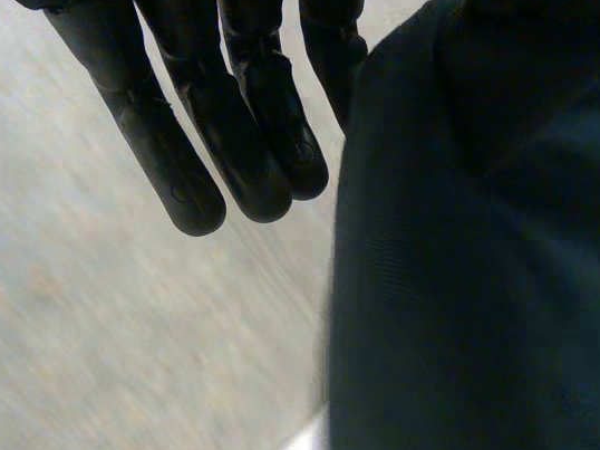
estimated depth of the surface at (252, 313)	0.664 m
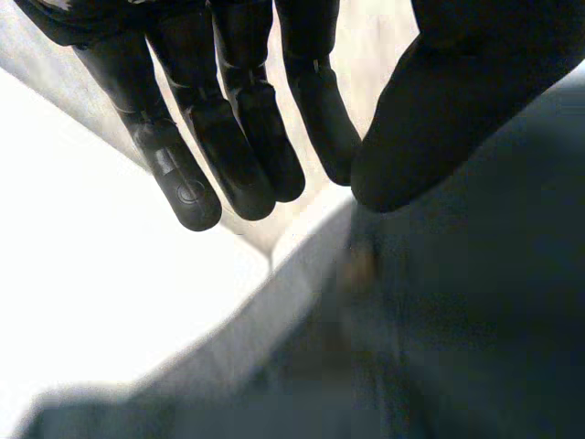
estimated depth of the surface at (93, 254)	0.370 m
